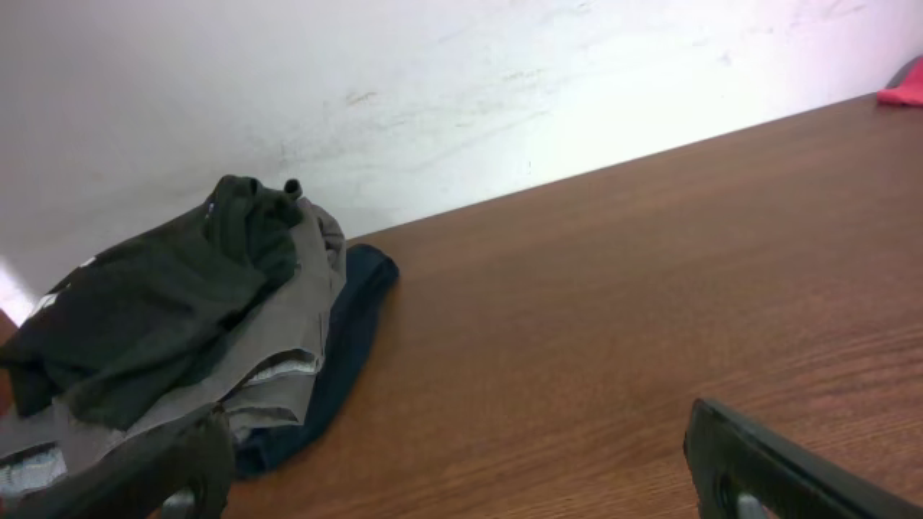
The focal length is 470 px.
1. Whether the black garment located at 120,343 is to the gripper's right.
No.
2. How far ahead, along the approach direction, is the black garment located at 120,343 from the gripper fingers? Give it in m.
0.176 m more.
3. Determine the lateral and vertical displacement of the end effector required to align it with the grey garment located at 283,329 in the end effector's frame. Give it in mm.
The sideways and vertical offset from the gripper's axis to the grey garment located at 283,329 is 122 mm to the left and 109 mm down.
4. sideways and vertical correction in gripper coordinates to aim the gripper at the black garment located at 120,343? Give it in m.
The gripper should go 0.223 m to the left and 0.109 m down.
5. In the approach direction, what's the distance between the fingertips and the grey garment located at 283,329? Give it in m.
Looks like 0.193 m.
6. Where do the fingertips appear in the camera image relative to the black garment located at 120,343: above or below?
The fingertips appear below the black garment located at 120,343 in the camera image.
